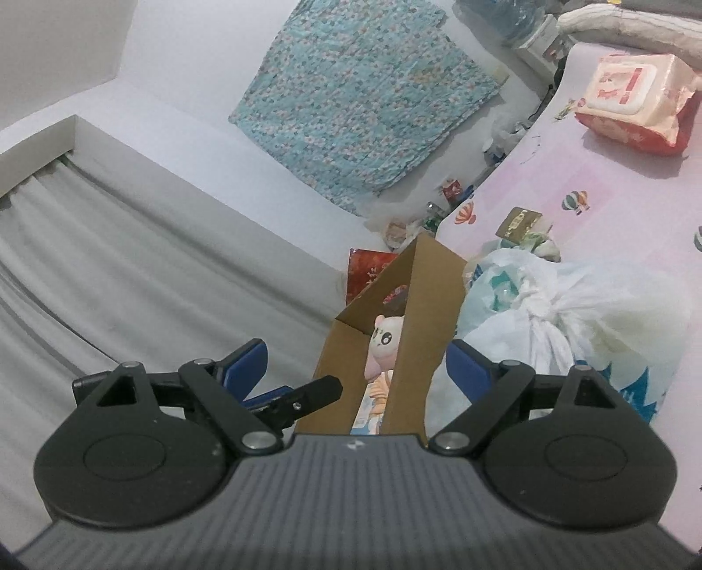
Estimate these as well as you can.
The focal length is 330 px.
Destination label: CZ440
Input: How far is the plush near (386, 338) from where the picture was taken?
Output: 0.49 metres
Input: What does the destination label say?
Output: The destination label says CZ440.
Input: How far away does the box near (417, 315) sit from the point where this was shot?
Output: 0.36 metres
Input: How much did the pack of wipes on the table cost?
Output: I can't tell what it cost from a photo.
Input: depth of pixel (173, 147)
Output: 1.67 metres
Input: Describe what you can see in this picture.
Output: My black gripper with blue pads is in front of a cluttered pink table holding a tied plastic bag, an open cardboard box and a pack of wipes, with a floral cloth and a pale curtain behind.
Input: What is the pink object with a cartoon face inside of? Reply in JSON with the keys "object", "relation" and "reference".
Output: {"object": "pink object with a cartoon face", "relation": "in", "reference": "open cardboard box"}
